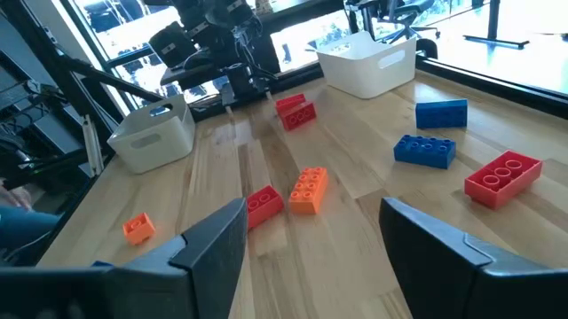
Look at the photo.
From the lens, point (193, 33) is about 0.508m away.
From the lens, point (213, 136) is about 0.624m away.
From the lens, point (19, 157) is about 0.708m away.
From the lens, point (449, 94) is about 0.475m away.
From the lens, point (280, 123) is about 0.575m away.
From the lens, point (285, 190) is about 0.389m away.
